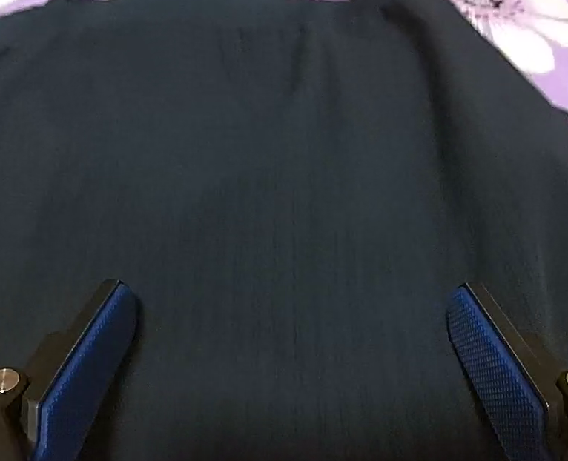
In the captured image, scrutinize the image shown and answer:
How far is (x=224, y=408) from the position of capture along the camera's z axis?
10.0 cm

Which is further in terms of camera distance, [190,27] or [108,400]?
[190,27]

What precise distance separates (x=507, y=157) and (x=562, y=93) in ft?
0.527

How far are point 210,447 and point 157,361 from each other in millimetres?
26

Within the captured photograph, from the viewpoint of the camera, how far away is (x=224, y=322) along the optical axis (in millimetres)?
116

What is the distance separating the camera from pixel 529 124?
6.01 inches

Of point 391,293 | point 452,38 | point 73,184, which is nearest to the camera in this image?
point 391,293

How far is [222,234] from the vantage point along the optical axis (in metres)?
0.134

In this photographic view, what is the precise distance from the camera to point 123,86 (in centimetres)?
19.1

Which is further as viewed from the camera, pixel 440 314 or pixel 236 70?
pixel 236 70

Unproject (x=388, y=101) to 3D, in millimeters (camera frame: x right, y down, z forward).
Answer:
(43, -52, 177)

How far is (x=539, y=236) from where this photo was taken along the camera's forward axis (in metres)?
0.122

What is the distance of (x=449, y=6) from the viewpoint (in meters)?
0.226

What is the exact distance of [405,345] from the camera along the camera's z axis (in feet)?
0.358

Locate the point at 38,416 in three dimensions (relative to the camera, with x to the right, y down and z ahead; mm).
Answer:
(-42, 34, 67)

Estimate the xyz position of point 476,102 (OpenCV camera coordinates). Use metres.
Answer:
(0.074, -0.048, 0.161)

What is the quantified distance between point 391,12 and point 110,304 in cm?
21.8

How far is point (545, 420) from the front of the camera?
6.6 cm

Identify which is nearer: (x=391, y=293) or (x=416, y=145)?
(x=391, y=293)

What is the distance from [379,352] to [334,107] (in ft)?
0.337

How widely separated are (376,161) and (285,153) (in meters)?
0.031

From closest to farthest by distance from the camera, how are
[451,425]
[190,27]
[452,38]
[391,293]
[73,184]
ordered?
[451,425] → [391,293] → [73,184] → [452,38] → [190,27]

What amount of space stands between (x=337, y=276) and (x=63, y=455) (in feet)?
0.269
